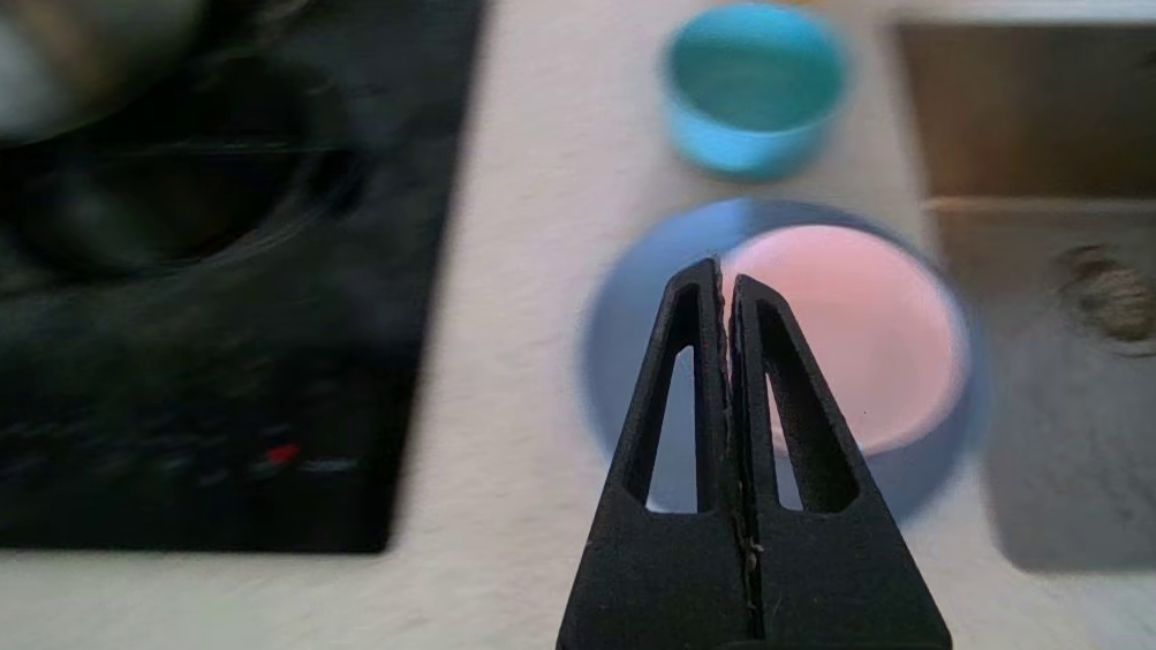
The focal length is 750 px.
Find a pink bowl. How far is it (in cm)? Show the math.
Location: (870, 302)
Endpoints: (769, 233), (948, 413)
Apparent size = sqrt((948 - 769)**2 + (413 - 233)**2) = 254 px
Physical size ~ 12.2 cm
Depth = focal length * physical size / apparent size = 750 * 12.2 / 254 = 36.0 cm
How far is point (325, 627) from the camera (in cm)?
33.9
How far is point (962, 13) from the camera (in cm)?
56.1
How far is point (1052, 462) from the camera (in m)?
0.60
